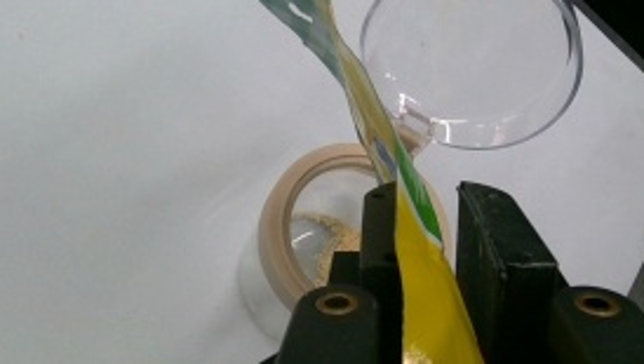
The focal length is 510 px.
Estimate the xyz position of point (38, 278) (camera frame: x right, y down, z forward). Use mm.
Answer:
(-134, 47, 257)

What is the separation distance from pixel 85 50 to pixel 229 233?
0.130 metres

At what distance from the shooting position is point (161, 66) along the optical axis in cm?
31.4

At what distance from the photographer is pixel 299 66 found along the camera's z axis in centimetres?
33.9

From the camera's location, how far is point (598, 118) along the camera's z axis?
1.282 ft

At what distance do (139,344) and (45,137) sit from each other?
0.118 metres

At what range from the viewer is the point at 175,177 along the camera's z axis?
292 millimetres

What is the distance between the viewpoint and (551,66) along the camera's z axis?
17.2cm

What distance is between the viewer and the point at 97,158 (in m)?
0.286

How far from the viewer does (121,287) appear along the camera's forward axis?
26.4 cm

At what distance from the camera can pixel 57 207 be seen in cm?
27.2

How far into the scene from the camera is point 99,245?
0.270 m

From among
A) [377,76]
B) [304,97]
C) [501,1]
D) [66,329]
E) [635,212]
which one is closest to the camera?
[501,1]

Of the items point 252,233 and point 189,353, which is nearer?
point 189,353

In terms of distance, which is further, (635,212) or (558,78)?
(635,212)

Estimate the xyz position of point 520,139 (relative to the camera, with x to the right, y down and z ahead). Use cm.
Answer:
(7.7, -1.7, 19.2)

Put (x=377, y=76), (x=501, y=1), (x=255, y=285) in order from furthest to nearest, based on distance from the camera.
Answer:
(x=255, y=285) → (x=377, y=76) → (x=501, y=1)

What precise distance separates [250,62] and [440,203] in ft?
0.488

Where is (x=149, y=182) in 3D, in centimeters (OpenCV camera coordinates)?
(-9.1, 0.1, 28.8)

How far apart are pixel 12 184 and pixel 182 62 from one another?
11.1 centimetres

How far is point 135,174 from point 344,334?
9.54 inches

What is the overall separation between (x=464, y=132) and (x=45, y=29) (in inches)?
9.42

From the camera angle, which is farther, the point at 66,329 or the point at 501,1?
the point at 66,329
